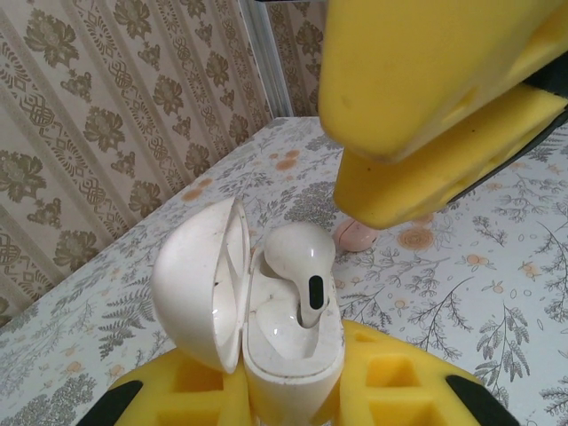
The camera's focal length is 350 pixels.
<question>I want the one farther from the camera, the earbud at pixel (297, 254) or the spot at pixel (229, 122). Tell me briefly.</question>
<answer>The spot at pixel (229, 122).</answer>
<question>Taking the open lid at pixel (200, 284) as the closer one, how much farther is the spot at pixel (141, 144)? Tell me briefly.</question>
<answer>Roughly 546 millimetres.</answer>
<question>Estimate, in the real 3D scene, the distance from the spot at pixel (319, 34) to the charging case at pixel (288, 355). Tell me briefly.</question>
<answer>That's roughly 784 millimetres.</answer>
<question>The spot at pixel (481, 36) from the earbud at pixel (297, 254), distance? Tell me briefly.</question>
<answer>It's about 49 millimetres.</answer>
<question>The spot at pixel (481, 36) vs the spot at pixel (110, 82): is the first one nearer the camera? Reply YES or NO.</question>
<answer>YES</answer>
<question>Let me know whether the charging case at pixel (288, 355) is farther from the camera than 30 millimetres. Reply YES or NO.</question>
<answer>YES</answer>
